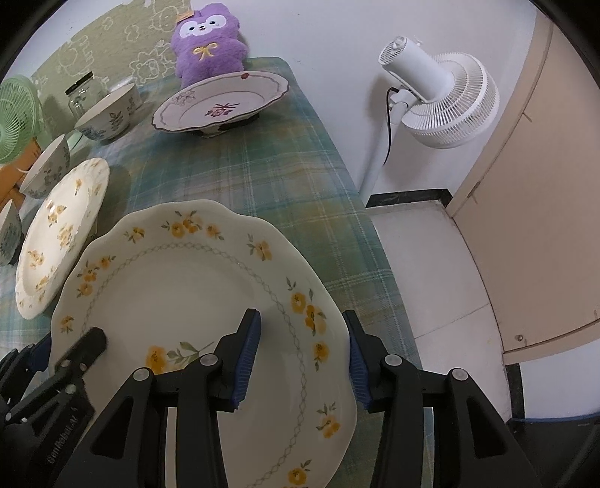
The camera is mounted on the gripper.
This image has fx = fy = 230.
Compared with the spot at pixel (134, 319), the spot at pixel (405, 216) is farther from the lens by 931 mm.
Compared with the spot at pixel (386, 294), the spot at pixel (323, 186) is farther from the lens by 42 mm.
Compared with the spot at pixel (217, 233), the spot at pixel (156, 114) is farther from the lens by 79 mm.
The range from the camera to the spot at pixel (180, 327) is 126 mm.
